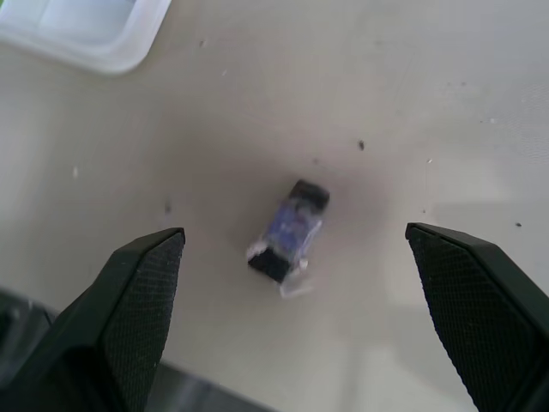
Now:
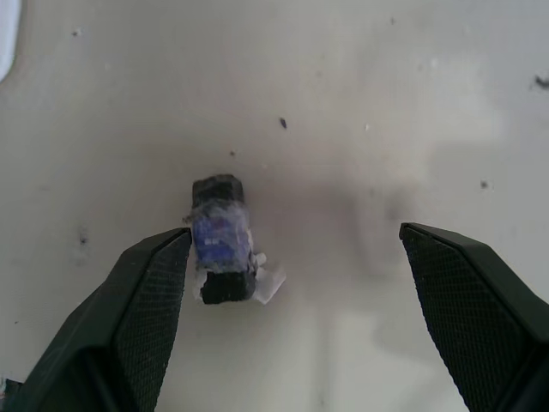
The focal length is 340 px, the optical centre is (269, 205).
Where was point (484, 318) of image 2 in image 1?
on the gripper
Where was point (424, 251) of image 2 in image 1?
on the gripper
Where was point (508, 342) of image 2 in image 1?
on the gripper
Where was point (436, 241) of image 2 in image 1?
on the gripper
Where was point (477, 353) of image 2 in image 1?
on the gripper
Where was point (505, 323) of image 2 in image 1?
on the gripper
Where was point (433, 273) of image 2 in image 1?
on the gripper
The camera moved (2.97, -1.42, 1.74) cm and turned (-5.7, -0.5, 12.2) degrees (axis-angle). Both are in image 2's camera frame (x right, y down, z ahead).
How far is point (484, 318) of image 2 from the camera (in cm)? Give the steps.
In image 1: it moves with the camera, so can't triangulate
Depth: about 6.7 cm
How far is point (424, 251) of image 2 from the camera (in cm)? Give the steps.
In image 1: it moves with the camera, so can't triangulate
Depth: about 9.0 cm
